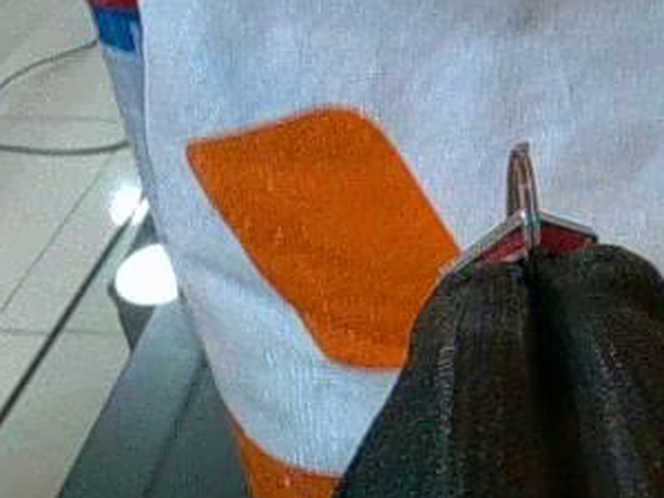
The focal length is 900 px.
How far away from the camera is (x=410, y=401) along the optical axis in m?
0.069

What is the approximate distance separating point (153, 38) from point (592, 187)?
8.7cm

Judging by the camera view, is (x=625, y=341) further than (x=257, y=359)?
No

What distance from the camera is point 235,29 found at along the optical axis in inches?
6.13

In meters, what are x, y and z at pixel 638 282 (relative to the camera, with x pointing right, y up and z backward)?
(0.030, -0.003, -0.087)

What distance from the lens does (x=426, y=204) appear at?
0.498ft

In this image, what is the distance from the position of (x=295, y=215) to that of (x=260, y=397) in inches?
2.16

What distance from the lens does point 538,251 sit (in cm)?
11.3

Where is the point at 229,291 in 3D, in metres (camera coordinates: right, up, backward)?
(-0.021, -0.009, -0.193)

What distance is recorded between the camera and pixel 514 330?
74 millimetres

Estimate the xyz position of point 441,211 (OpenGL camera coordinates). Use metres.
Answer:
(0.019, 0.006, -0.151)

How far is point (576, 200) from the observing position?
0.141 m

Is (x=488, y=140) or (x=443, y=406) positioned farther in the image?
(x=488, y=140)

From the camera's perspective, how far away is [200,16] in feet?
0.523

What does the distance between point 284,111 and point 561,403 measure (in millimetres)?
98

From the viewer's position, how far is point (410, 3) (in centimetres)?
13.6

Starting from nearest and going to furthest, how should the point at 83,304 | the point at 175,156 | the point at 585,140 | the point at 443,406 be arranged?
the point at 443,406 → the point at 585,140 → the point at 175,156 → the point at 83,304

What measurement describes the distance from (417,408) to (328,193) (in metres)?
0.095

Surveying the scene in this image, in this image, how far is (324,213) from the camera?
16.4 cm

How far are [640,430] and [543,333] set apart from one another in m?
0.017

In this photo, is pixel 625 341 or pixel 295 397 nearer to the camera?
pixel 625 341

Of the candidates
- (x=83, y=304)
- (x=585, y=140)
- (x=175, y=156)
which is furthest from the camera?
(x=83, y=304)

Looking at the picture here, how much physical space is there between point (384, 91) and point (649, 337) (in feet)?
0.271
